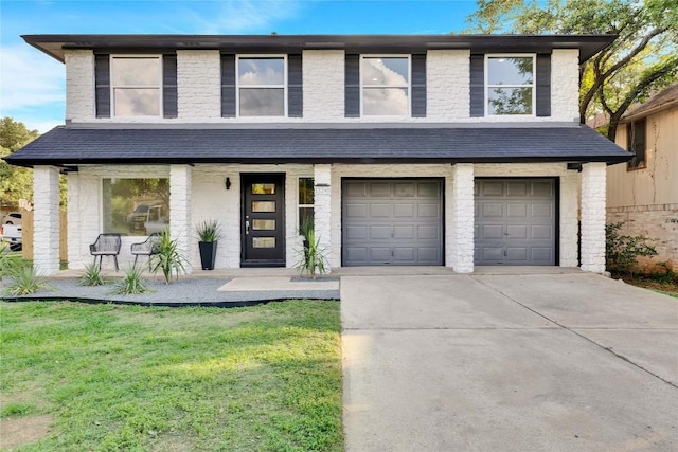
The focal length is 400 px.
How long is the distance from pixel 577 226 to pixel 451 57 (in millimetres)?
5436

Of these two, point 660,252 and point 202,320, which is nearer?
point 202,320

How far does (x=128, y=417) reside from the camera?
284 centimetres

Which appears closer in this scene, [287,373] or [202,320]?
[287,373]

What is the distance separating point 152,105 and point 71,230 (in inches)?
148

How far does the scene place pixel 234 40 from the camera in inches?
382

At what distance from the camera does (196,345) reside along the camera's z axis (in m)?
4.41

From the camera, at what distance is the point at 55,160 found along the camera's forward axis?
8.51m

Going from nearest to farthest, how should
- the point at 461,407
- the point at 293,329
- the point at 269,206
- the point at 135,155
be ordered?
the point at 461,407 < the point at 293,329 < the point at 135,155 < the point at 269,206

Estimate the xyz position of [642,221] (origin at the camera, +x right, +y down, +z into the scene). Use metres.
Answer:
(8.84, -0.12, 11.55)

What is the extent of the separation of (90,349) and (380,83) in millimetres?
8783

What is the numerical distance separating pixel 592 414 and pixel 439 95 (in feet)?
28.9

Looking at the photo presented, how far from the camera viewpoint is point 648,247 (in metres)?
10.8

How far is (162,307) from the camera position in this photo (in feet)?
20.7

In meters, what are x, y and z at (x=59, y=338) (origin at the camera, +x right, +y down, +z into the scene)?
(-3.32, 1.34, 4.71)

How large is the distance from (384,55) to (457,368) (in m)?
8.72

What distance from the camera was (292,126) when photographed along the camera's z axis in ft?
33.4

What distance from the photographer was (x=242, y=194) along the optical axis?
33.9 ft

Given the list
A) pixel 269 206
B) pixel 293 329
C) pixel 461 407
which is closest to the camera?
pixel 461 407

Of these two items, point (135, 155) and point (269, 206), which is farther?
point (269, 206)

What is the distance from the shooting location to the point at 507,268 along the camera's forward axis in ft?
32.5

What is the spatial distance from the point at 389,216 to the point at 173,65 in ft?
22.3

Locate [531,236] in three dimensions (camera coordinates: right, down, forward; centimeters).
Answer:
(506, 28, 1043)
